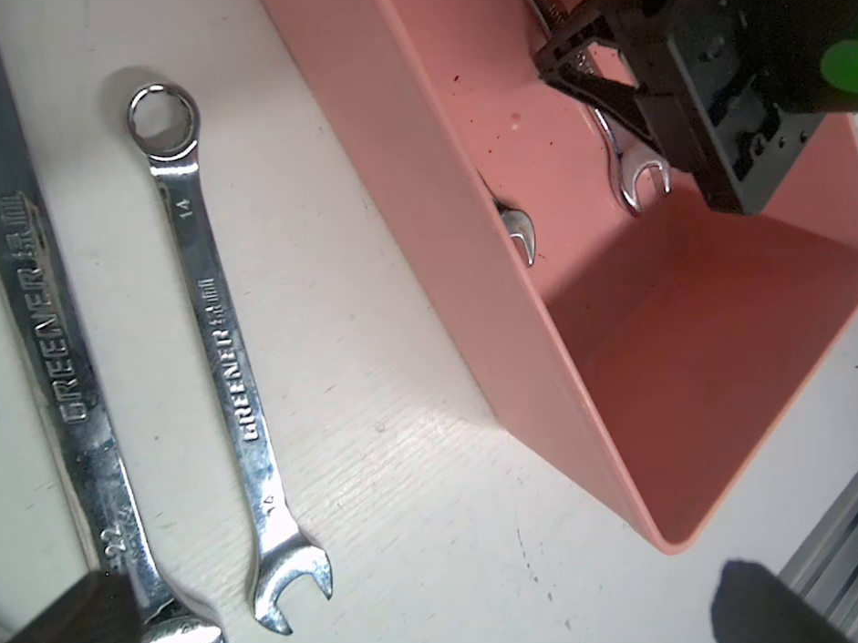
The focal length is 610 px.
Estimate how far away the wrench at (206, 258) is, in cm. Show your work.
True span ≈ 16.1 cm
Edges: (161, 84), (290, 583)
Span in the image = √((290 - 161)² + (583 - 84)²) = 515 px
Depth = focal length × true span / span in the image = 610 × 16.1 / 515 = 19.1 cm
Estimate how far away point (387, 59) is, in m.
0.151
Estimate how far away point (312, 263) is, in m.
0.216
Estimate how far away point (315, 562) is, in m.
0.216
